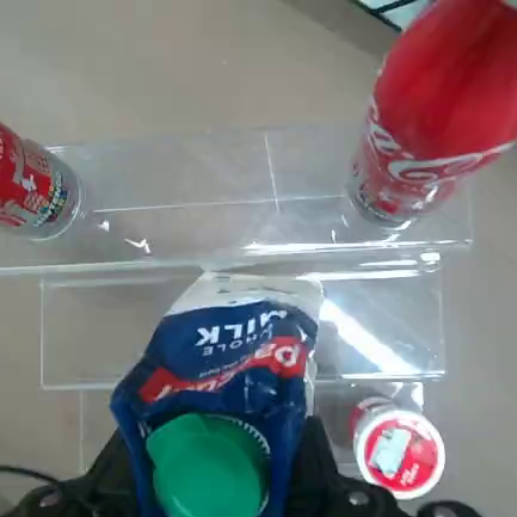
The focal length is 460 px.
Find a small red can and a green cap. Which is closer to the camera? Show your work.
Small red can: pixel (395, 448), depth ~ 28.7 cm
Green cap: pixel (208, 474), depth ~ 9.9 cm
Comparison: 9.9 < 28.7
Closer: green cap
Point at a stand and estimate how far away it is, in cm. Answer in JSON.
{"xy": [237, 244], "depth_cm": 26.6}
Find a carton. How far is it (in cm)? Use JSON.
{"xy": [223, 406], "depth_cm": 10.3}
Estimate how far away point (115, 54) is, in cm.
43.6
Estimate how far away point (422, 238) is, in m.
0.256
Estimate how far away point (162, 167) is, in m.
0.271
